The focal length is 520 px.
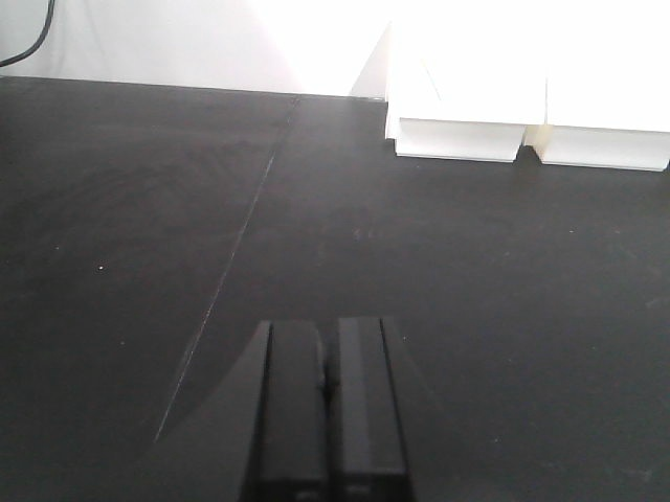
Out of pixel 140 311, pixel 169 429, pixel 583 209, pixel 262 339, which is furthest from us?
pixel 583 209

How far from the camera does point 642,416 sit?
291 mm

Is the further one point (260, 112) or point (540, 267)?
point (260, 112)

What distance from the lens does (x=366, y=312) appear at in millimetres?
355

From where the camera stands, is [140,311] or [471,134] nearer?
[140,311]

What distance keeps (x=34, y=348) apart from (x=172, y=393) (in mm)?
98

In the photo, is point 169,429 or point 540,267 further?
point 540,267

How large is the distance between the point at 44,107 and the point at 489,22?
1.931 ft

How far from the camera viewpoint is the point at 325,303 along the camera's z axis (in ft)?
1.18

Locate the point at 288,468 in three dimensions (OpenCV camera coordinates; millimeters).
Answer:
(-5, 34, 73)

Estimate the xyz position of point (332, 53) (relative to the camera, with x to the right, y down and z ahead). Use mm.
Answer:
(12, -245, 734)

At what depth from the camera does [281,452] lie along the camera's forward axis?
0.08 m

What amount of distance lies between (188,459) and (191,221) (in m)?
0.39

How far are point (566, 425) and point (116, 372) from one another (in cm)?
25.6

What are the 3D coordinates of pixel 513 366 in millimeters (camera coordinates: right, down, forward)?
(116, 86, 318)

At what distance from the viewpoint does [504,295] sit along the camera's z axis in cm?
37.5

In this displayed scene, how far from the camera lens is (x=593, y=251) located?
428 mm

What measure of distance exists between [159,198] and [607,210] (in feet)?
1.37

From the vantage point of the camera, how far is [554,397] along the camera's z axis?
299mm

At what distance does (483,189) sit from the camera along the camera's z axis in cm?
51.1

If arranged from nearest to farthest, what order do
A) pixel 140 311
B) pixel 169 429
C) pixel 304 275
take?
pixel 169 429 → pixel 140 311 → pixel 304 275

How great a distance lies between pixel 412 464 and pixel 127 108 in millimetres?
684

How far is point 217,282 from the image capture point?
37.7 centimetres
